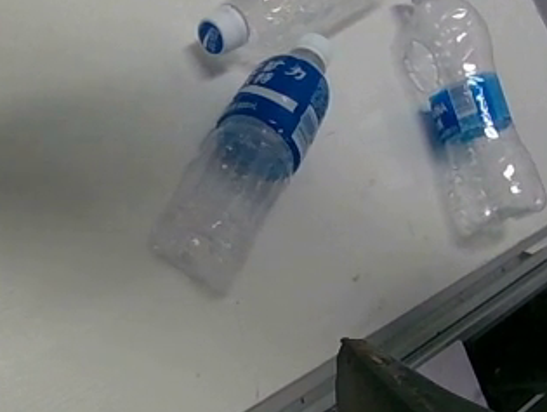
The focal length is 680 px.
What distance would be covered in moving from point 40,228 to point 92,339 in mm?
77

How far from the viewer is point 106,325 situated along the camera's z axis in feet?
1.37

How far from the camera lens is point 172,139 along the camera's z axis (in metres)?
0.49

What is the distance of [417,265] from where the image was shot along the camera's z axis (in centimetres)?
58.3

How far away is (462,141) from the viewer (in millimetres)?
612

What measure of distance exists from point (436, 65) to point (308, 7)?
0.13 m

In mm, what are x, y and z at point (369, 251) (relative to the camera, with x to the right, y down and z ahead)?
(74, 37, 558)

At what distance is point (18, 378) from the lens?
37.7 cm

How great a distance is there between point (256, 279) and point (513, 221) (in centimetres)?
29.2

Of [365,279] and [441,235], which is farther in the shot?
[441,235]

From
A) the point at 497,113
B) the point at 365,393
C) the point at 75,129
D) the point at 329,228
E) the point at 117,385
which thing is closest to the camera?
the point at 365,393

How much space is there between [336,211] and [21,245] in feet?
0.82

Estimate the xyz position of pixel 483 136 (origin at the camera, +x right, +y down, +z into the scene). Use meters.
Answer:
(0.171, -0.056, 0.604)

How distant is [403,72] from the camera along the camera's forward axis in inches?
25.37

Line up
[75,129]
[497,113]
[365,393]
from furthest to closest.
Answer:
1. [497,113]
2. [75,129]
3. [365,393]

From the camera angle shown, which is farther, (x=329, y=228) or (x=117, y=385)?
(x=329, y=228)

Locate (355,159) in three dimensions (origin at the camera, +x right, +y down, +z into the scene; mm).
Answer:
(65, -37, 579)

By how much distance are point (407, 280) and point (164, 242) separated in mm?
216

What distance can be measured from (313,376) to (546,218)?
32.4cm

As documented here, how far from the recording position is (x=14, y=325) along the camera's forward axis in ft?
1.26

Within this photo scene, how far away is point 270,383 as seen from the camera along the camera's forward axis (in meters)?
0.47

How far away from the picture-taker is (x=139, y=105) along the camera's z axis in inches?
18.97
